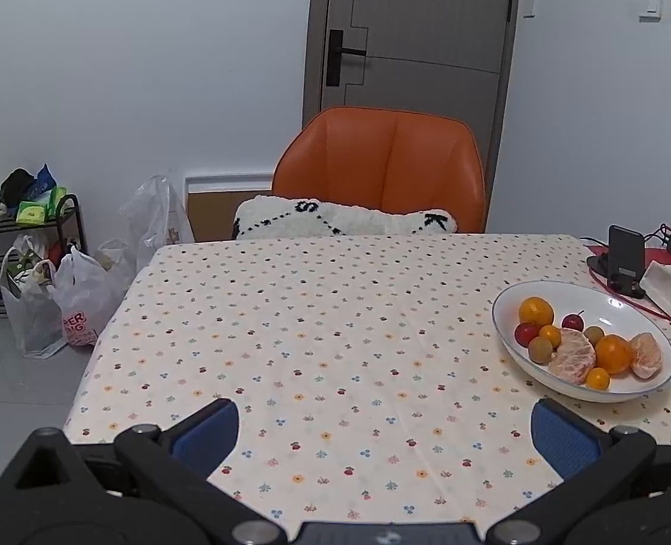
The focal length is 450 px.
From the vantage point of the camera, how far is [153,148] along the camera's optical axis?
1699 mm

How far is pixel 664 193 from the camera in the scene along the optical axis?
3.161 ft

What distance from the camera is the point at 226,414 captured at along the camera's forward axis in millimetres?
129

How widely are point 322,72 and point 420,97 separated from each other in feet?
1.39

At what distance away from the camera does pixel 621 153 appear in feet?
3.69

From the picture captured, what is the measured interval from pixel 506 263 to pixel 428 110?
1363mm

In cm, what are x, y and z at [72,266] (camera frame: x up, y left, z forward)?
(3.1, 91.8, 135.7)

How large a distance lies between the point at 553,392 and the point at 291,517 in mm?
262

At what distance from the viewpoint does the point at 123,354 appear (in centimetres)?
40.6

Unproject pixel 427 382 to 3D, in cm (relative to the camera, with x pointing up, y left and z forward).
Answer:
(-9.9, -8.2, 38.6)

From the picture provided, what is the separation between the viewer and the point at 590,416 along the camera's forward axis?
33.7cm

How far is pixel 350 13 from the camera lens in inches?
61.45

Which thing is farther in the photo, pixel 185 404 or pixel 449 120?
pixel 449 120

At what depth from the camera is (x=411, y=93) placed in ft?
5.73

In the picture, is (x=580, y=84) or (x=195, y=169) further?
(x=195, y=169)

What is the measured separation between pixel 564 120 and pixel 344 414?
1481mm

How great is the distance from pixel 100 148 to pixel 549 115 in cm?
180.7

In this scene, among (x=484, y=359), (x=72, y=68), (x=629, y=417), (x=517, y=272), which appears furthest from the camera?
(x=72, y=68)

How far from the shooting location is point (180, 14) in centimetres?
147.4

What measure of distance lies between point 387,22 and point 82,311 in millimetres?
1584

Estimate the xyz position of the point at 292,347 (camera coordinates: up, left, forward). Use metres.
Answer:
(-0.072, 0.043, 0.428)

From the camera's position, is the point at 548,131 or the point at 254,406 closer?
the point at 254,406

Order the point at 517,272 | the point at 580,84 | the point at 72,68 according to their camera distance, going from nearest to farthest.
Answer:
1. the point at 517,272
2. the point at 580,84
3. the point at 72,68
